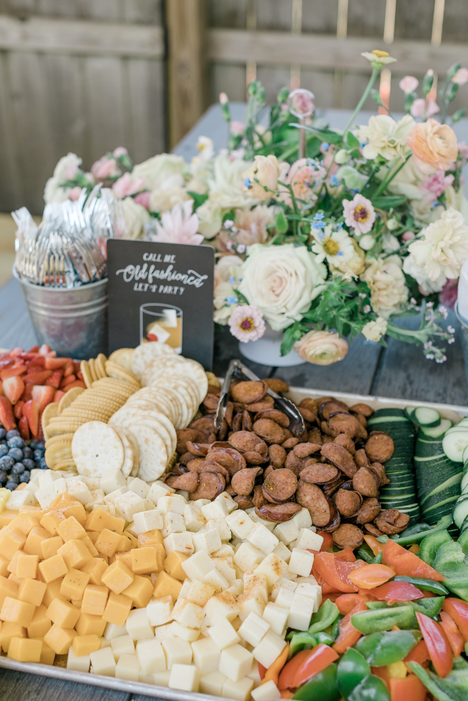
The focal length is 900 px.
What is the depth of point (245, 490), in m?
0.843
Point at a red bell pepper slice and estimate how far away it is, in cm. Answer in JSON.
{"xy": [436, 644], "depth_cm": 70.8}
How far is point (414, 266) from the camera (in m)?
0.938
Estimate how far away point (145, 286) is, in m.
1.009
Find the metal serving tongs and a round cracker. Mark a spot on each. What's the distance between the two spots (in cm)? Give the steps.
Metal serving tongs: at (278, 399), depth ≈ 93.5 cm
Round cracker: at (97, 449), depth ≈ 87.4 cm
Difference across the image ≈ 18.5 cm
Depth difference = 93.5 − 87.4 = 6.1 cm
Distance = √(difference across the image² + depth difference²) = √(18.5² + 6.1²) = 19.5 cm
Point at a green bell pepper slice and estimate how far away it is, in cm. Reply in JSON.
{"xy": [387, 646], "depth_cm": 70.6}
